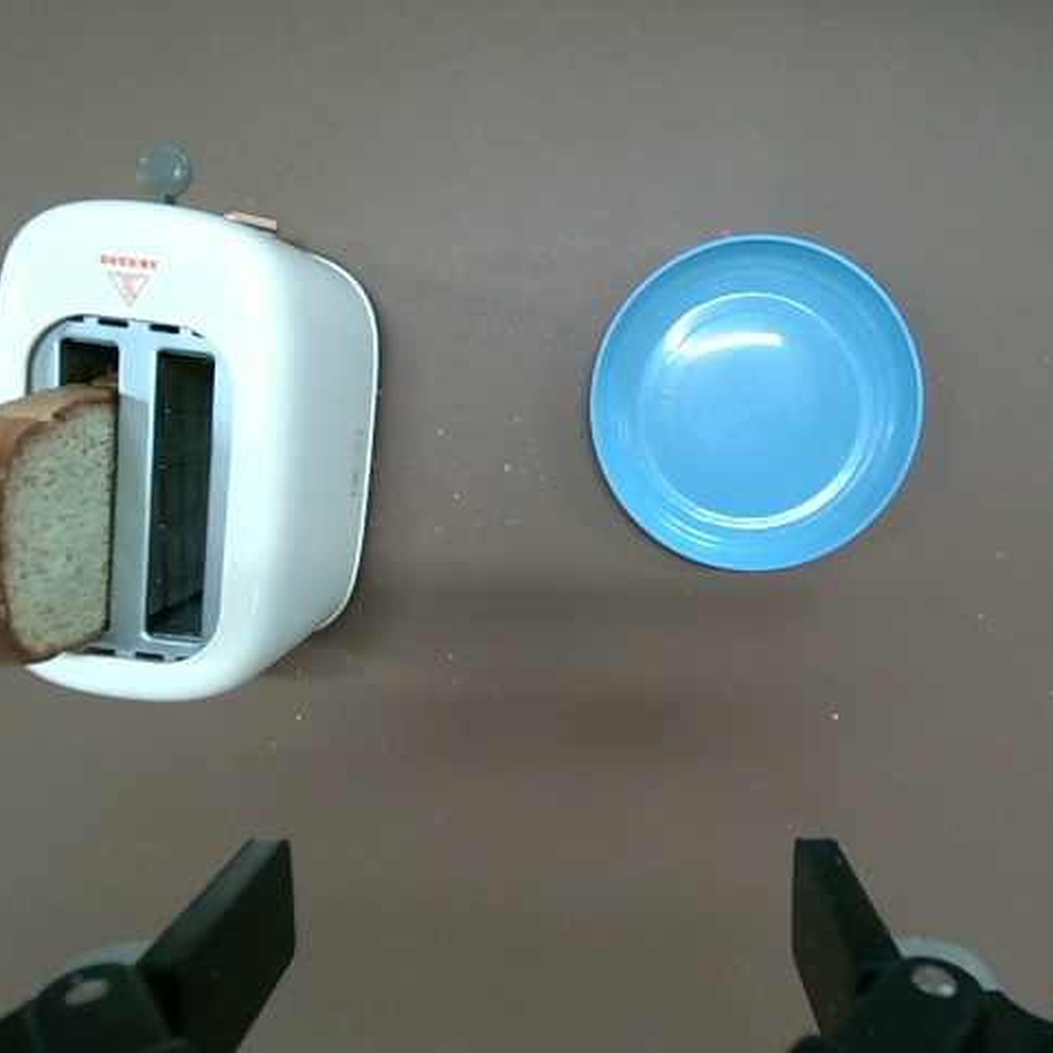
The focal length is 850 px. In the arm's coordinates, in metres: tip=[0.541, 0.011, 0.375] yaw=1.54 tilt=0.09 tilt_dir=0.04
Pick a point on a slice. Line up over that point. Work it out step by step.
Slice: at (29, 477)
Going straight down, the gripper lands at: (579, 526)
Gap right in the picture: about -0.200 m
Gap up in the picture: about 0.060 m
Picture right, in the arm's axes = (cos(yaw), sin(yaw)) = (cos(1.54), sin(1.54)) = (0.031, 1.000)
Picture up, in the arm's axes = (-sin(yaw), cos(yaw)) = (-1.000, 0.031)
Move = gap right * picture right + gap up * picture up = -0.200 * (0.031, 1.000) + 0.060 * (-1.000, 0.031) = (-0.066, -0.198) m
New position = tip + move = (0.541, 0.011) + (-0.066, -0.198) = (0.475, -0.187) m
Distance to move = sqrt((-0.066)^2 + (-0.198)^2) = 0.209 m
Lined up before the move (within 0.02 m)? 0.209 >= 0.02, so no
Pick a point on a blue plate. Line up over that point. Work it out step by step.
Blue plate: at (755, 378)
Going straight down, the gripper lands at: (579, 526)
Gap right in the picture: about 0.110 m
Gap up in the picture: about 0.089 m
Picture right, in the arm's axes = (cos(yaw), sin(yaw)) = (cos(1.54), sin(1.54)) = (0.031, 1.000)
Picture up, in the arm's axes = (-sin(yaw), cos(yaw)) = (-1.000, 0.031)
Move = gap right * picture right + gap up * picture up = 0.110 * (0.031, 1.000) + 0.089 * (-1.000, 0.031) = (-0.086, 0.113) m
New position = tip + move = (0.541, 0.011) + (-0.086, 0.113) = (0.455, 0.124) m
Distance to move = sqrt((-0.086)^2 + 0.113^2) = 0.142 m
Lined up before the move (within 0.02 m)? 0.142 >= 0.02, so no
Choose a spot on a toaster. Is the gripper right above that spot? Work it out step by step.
Toaster: at (238, 338)
Going straight down, the gripper lands at: (579, 526)
Gap right in the picture: about -0.140 m
Gap up in the picture: about 0.111 m
Picture right, in the arm's axes = (cos(yaw), sin(yaw)) = (cos(1.54), sin(1.54)) = (0.031, 1.000)
Picture up, in the arm's axes = (-sin(yaw), cos(yaw)) = (-1.000, 0.031)
Move = gap right * picture right + gap up * picture up = -0.140 * (0.031, 1.000) + 0.111 * (-1.000, 0.031) = (-0.115, -0.137) m
New position = tip + move = (0.541, 0.011) + (-0.115, -0.137) = (0.426, -0.126) m
Distance to move = sqrt((-0.115)^2 + (-0.137)^2) = 0.179 m
Lined up (within 0.02 m)? 0.179 >= 0.02, so no
